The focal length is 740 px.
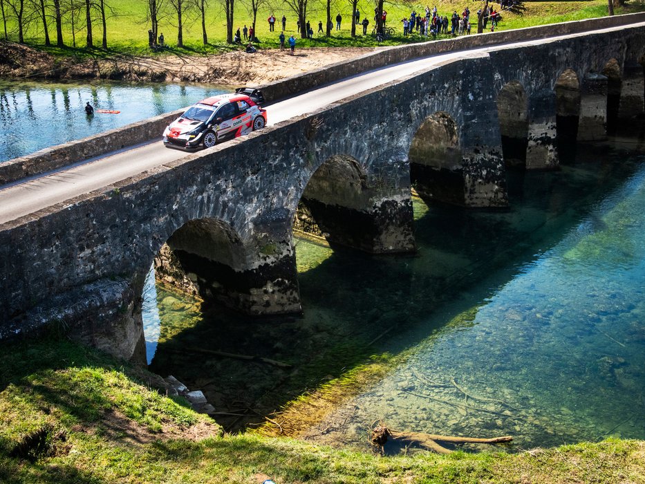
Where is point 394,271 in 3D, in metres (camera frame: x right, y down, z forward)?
(2.27, 0.93, 23.63)

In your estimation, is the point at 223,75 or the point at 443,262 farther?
the point at 223,75

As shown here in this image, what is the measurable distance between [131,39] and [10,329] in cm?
4570

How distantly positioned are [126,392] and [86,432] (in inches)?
55.8

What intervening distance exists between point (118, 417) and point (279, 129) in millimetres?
9217

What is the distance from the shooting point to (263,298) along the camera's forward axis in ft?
66.2

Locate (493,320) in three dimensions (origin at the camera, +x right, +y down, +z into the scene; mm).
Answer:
(4733, 2176, 20755)

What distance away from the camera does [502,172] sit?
2820cm

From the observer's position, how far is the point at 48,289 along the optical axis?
47.5 ft

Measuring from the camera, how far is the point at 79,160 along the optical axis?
1950cm

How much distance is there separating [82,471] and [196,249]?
991cm

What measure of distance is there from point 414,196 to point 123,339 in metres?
16.8

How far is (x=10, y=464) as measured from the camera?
11011 mm

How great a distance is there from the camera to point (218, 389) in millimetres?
17127

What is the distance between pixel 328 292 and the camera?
22.1 metres

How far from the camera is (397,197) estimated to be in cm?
2408

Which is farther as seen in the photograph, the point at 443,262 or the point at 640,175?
the point at 640,175

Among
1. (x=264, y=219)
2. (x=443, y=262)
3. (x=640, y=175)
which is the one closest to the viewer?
(x=264, y=219)

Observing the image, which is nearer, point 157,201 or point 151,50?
point 157,201

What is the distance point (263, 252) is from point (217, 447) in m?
7.97

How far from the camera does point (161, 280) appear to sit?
22034 millimetres

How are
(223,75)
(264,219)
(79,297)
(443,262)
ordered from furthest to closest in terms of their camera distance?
(223,75)
(443,262)
(264,219)
(79,297)

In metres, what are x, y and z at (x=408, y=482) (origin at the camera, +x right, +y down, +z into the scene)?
(1.43, 3.97, 12.35)
